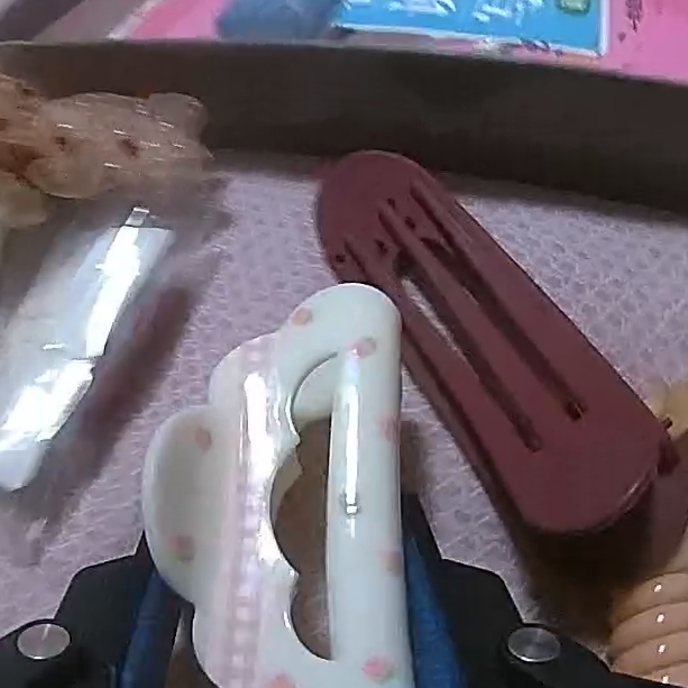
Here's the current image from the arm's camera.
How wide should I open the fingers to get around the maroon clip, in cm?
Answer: 3.2
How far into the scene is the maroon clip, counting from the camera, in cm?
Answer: 10.8
